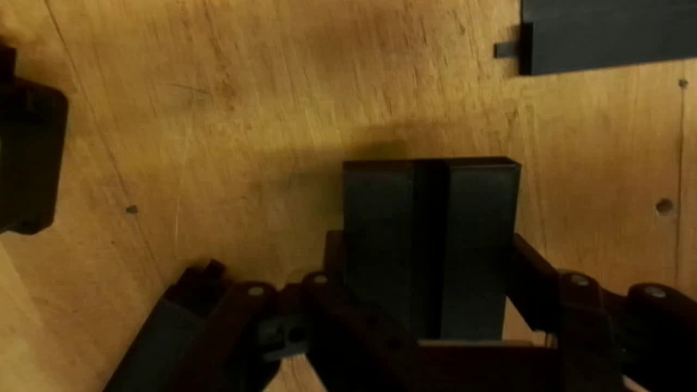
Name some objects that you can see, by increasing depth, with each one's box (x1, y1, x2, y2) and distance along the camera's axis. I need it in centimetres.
black plastic part: [344, 157, 520, 340], 16.6 cm
black plastic part: [0, 47, 68, 235], 19.1 cm
black plastic part: [494, 41, 519, 59], 20.0 cm

